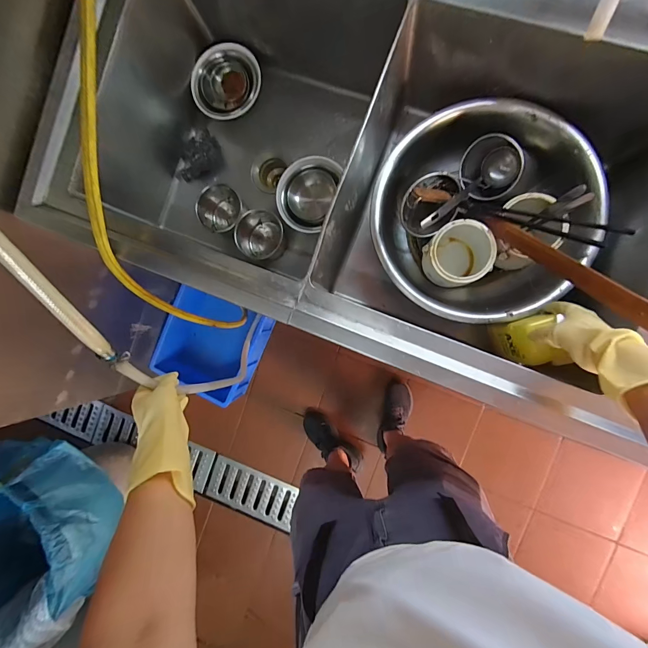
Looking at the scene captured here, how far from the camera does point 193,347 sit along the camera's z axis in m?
1.473

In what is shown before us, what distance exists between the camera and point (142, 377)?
21.27 inches

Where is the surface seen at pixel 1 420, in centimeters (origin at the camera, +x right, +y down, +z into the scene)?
(-81.4, 24.4, 83.9)

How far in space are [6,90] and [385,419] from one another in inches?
52.11

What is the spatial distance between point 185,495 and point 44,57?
849 millimetres

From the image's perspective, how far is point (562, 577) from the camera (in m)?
1.295

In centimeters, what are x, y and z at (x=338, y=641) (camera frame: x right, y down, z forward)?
(1.3, 26.8, 28.0)

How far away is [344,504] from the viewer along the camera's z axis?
0.663 m

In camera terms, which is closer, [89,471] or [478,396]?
[478,396]

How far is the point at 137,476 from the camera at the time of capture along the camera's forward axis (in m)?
0.425

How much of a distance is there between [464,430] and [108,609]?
1.299 m

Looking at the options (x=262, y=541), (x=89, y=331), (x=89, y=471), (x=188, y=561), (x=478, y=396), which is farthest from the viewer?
(x=262, y=541)

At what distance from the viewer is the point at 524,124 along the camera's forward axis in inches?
26.00

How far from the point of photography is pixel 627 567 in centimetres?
127.0

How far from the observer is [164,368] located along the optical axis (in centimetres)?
136.0

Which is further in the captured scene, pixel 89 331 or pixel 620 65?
pixel 620 65

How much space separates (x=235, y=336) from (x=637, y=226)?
1.427 meters

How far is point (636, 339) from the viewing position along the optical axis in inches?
17.28

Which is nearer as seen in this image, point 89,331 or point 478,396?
point 89,331

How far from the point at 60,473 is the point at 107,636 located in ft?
3.453

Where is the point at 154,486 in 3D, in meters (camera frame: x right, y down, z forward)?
(-0.211, 0.202, 0.413)

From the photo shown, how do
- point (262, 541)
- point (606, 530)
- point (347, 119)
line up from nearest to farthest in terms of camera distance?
point (347, 119)
point (606, 530)
point (262, 541)

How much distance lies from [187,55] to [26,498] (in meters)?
1.290
